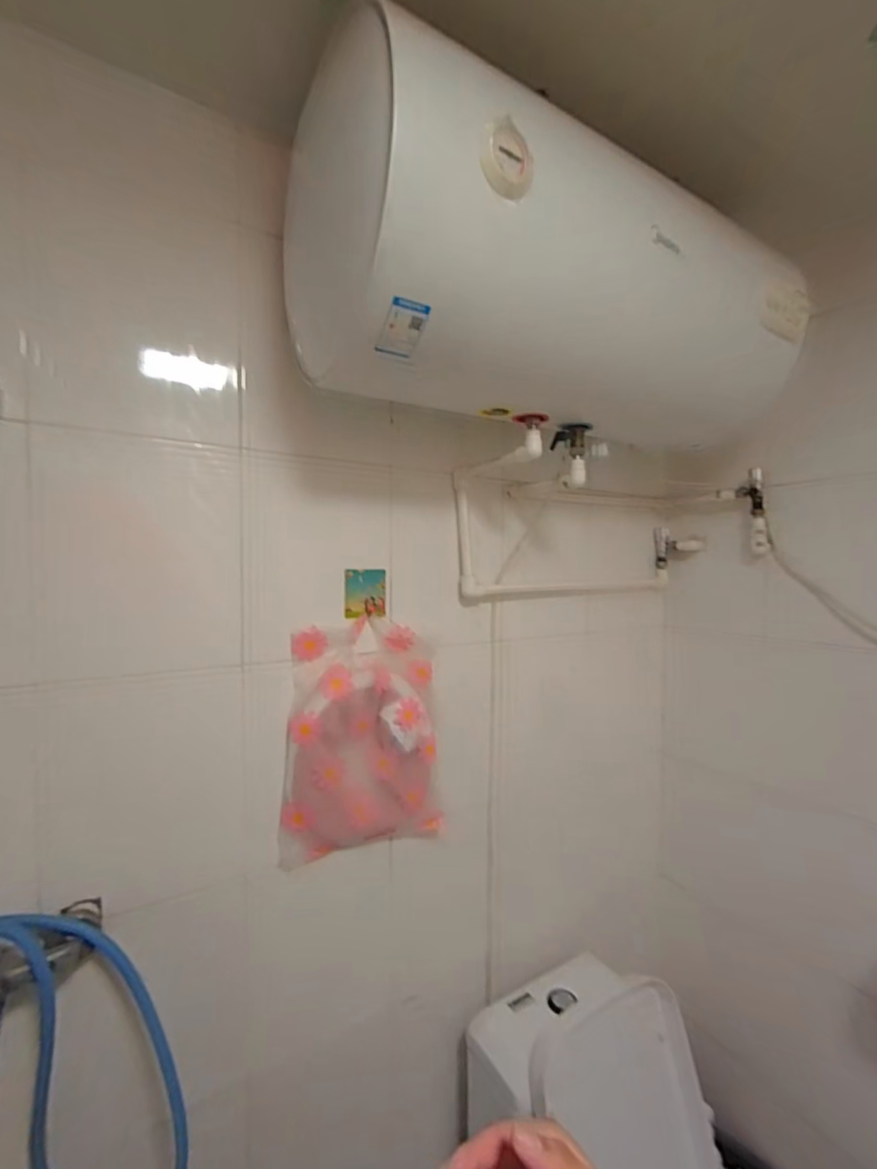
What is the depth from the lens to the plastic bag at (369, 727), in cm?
84.7
